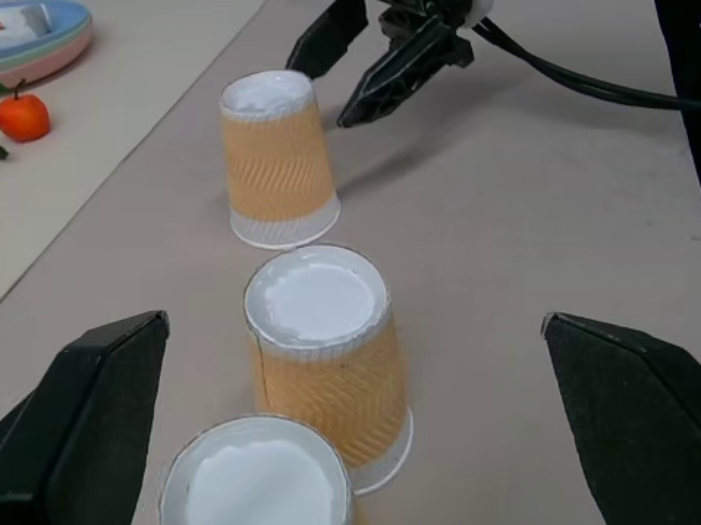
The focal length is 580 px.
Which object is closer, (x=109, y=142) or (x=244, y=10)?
(x=109, y=142)

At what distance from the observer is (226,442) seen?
0.533ft

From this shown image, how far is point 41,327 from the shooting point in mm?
317

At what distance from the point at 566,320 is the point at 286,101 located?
23.5cm

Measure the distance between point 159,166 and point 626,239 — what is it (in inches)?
12.53

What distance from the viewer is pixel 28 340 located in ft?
1.018

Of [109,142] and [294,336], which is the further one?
[109,142]

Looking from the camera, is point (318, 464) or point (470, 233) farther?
point (470, 233)

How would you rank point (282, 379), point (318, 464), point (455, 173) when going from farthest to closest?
1. point (455, 173)
2. point (282, 379)
3. point (318, 464)

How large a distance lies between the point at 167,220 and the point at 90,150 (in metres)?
0.132

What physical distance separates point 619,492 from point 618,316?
0.233 metres

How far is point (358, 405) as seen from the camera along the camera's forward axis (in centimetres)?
20.7

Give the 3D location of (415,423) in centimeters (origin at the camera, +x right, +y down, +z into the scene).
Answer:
(2.9, 7.2, 25.9)

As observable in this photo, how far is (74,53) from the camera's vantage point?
0.577 metres

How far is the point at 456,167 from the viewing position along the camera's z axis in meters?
0.395

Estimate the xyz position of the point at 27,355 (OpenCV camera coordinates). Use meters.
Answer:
(-0.178, 0.051, 0.302)

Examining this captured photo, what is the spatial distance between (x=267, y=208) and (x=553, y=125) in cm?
21.9

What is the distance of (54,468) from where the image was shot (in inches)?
2.27

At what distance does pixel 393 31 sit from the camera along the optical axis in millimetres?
368

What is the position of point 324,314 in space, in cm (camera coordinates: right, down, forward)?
(-0.9, 1.8, 20.1)

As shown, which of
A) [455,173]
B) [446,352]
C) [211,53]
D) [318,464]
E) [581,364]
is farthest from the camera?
[211,53]

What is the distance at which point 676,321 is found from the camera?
290 mm

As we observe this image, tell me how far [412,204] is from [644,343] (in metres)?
0.294
